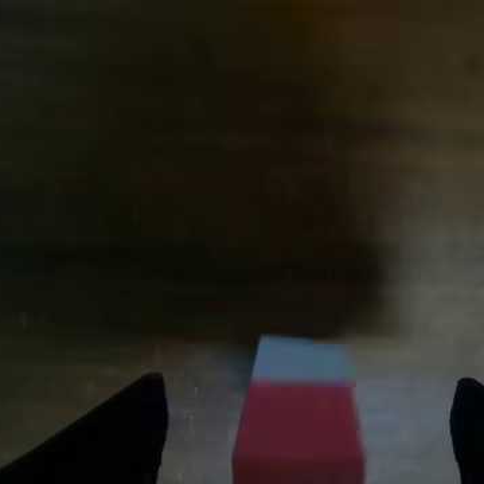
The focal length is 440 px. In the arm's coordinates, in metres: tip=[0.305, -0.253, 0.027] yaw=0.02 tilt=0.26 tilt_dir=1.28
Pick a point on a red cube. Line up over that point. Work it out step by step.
Red cube: pixel (301, 429)
Where the gripper would land: (304, 404)
Gap right in the picture ~ -0.001 m
Gap up in the picture ~ -0.002 m
Picture right, in the arm's axes = (cos(yaw), sin(yaw)) = (cos(0.02), sin(0.02)) = (1.000, 0.020)
Picture up, in the arm's axes = (-sin(yaw), cos(yaw)) = (-0.020, 1.000)
Move = gap right * picture right + gap up * picture up = -0.001 * (1.000, 0.020) + (-0.002) * (-0.020, 1.000) = (-0.001, -0.002) m
Target = tip + move = (0.305, -0.253) + (-0.001, -0.002) = (0.304, -0.255) m
Distance to move = sqrt((-0.001)**2 + (-0.002)**2) = 0.002 m
Lined up before the move (within 0.02 m)? 0.002 < 0.02, so yes
